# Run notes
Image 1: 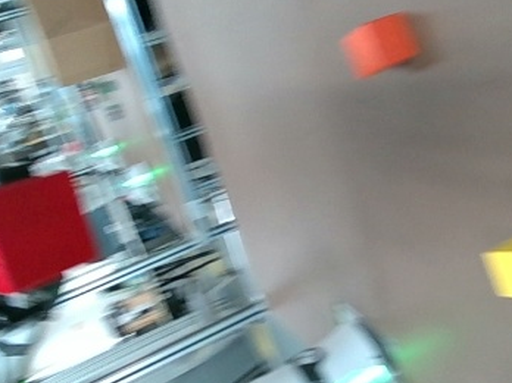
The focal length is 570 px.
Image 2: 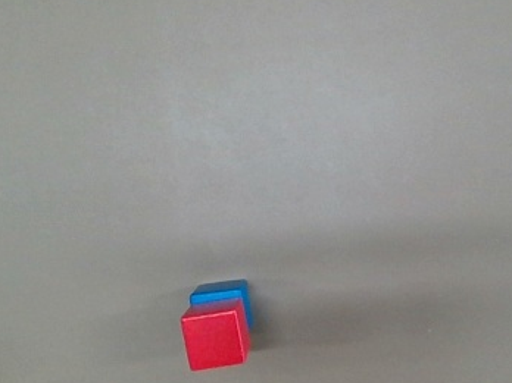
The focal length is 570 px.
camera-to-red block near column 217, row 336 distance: 0.488 m
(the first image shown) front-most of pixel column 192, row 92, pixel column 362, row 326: pixel column 362, row 326
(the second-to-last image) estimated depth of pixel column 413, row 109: 0.650 m
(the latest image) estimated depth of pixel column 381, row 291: 0.569 m
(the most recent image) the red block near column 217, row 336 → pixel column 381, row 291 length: 0.182 m
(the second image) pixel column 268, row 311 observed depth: 0.580 m
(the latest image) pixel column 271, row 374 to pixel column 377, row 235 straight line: 0.182 m
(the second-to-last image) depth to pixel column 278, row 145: 1.086 m
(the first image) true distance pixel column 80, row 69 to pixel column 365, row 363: 1.652 m
